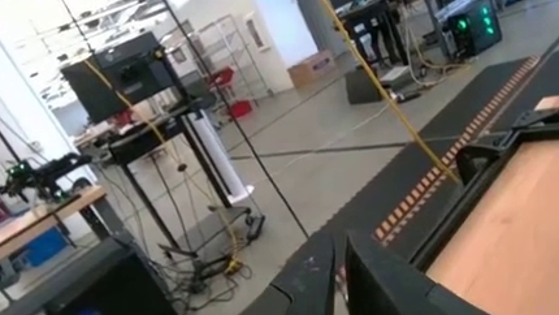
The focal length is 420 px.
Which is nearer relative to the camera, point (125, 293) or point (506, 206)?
point (506, 206)

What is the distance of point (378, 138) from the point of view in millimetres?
3260

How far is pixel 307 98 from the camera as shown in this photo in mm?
5616

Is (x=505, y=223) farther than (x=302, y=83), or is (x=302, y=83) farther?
(x=302, y=83)

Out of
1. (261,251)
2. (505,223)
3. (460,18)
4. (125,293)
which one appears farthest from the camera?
(460,18)

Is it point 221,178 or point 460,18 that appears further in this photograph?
point 460,18

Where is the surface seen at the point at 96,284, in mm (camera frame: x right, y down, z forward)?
(-880, 614, 2040)

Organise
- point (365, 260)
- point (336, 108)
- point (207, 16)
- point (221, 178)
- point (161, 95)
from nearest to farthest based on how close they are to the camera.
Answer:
1. point (365, 260)
2. point (161, 95)
3. point (221, 178)
4. point (336, 108)
5. point (207, 16)

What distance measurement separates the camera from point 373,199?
2.423 m

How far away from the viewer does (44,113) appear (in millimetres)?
3949

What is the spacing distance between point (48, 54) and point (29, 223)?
3.018 metres

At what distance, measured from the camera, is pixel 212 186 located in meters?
3.063

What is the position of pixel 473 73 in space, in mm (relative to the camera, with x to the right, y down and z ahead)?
(1679, -722, 3583)

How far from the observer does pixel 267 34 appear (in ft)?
19.910

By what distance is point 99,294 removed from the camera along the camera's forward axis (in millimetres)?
2044

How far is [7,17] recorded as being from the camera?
4277 millimetres

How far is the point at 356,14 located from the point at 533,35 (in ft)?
5.348

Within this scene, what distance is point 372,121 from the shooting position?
3.702 m

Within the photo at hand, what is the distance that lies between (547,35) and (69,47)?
4704mm

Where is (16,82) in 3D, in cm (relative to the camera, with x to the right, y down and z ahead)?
(-232.6, -65.7, 385.4)

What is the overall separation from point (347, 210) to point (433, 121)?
3.604 ft

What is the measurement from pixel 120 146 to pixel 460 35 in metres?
3.287

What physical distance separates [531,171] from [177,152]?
9.066 ft
